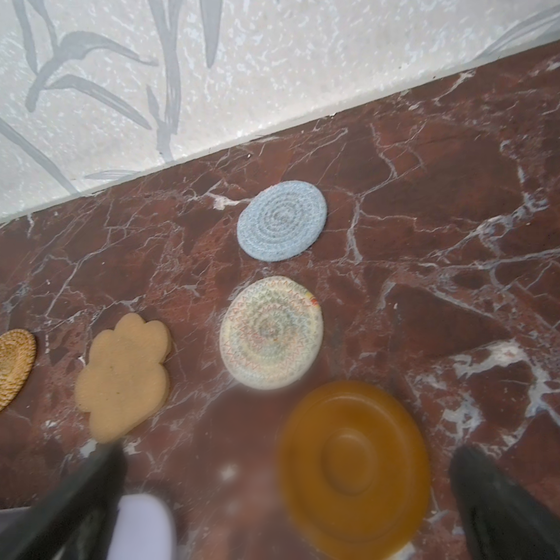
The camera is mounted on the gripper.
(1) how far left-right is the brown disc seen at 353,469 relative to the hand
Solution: 55 millimetres to the right
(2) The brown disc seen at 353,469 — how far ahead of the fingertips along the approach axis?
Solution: 94 millimetres
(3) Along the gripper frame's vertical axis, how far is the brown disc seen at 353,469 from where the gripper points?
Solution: 146 millimetres down
